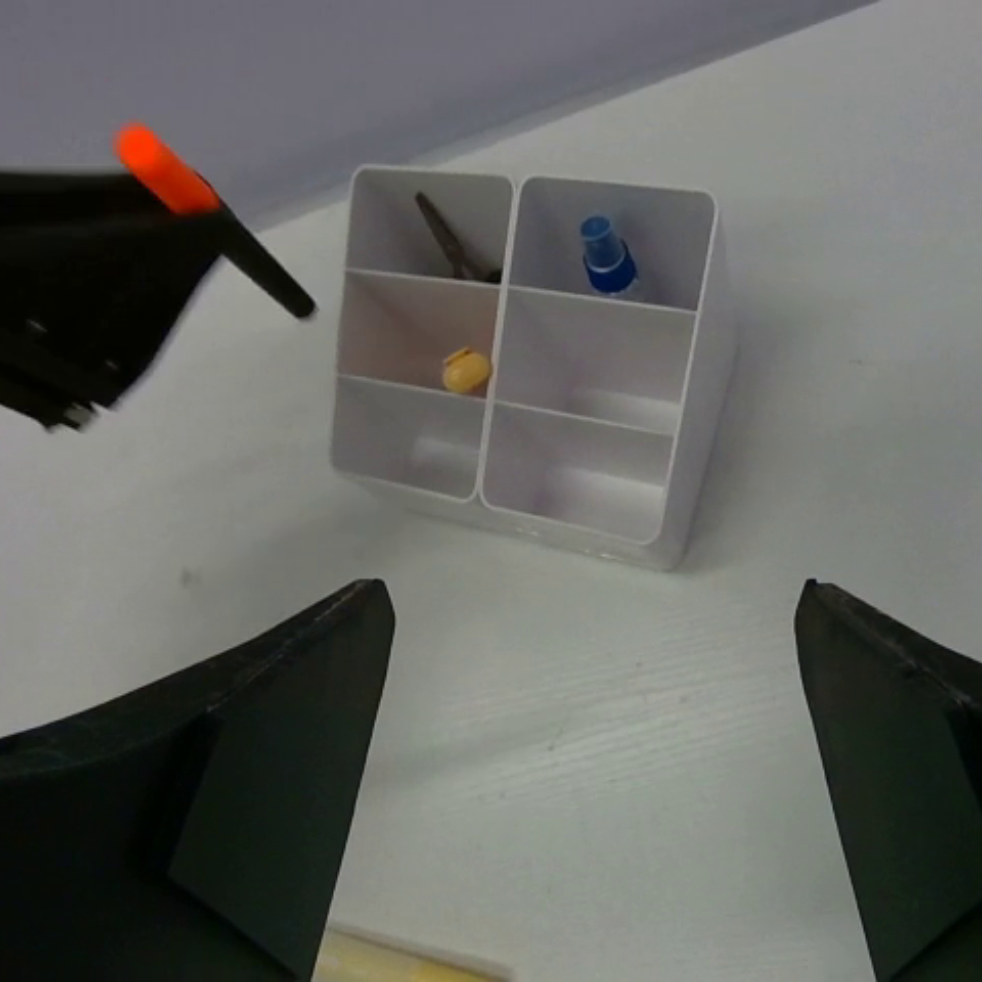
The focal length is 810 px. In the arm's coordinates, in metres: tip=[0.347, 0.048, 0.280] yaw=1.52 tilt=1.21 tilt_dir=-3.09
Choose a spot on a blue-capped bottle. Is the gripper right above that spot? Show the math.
Blue-capped bottle: pixel (600, 254)
Spot straight below the gripper: (751, 707)
Error right in the image ~ -0.042 m
Error up in the image ~ 0.190 m
Image right, in the arm's axes = (cos(yaw), sin(yaw)) = (cos(1.52), sin(1.52)) = (0.051, 0.999)
Image up, in the arm's axes = (-sin(yaw), cos(yaw)) = (-0.999, 0.051)
Move = error right * image right + error up * image up = -0.042 * (0.051, 0.999) + 0.190 * (-0.999, 0.051) = (-0.192, -0.032) m
New position = tip + move = (0.347, 0.048) + (-0.192, -0.032) = (0.155, 0.016) m
Distance to move = sqrt((-0.192)**2 + (-0.032)**2) = 0.195 m
Lined up (within 0.02 m)? 0.195 >= 0.02, so no
